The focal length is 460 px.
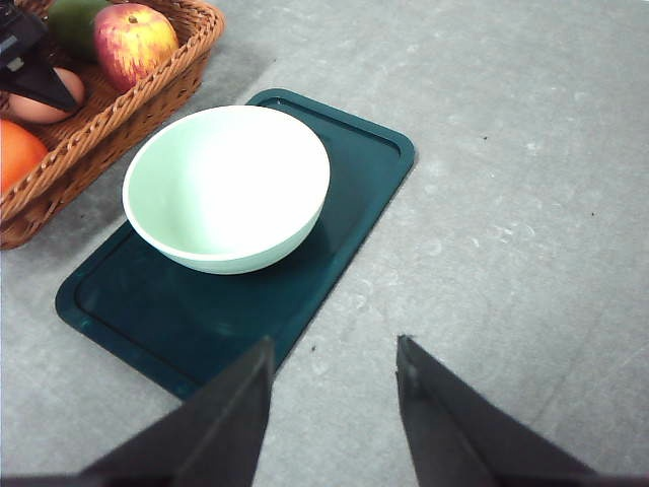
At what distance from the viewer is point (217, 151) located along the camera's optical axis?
344mm

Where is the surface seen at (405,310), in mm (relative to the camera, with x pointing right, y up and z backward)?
(49, -47, -314)

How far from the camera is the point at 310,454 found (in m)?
0.27

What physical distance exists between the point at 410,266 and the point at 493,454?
10.39 inches

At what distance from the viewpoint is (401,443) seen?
0.27 metres

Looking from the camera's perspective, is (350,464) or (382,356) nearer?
(350,464)

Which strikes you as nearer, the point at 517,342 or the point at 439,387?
the point at 439,387

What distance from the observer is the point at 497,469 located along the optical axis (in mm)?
68

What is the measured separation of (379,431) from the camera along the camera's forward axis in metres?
0.27

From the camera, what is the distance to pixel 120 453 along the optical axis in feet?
0.24

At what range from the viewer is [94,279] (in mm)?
327

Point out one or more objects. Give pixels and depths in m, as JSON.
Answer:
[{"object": "egg", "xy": [39, 112], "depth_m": 0.380}, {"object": "tray", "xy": [345, 194], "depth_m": 0.367}, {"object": "bowl", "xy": [225, 187], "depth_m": 0.350}]

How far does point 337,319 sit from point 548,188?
204 mm

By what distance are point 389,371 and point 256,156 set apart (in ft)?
0.60

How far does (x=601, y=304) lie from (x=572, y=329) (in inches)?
1.19

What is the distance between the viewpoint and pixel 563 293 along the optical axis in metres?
0.32

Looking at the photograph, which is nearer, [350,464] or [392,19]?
[350,464]

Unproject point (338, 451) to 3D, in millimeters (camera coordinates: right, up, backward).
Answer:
(3, -121, -267)
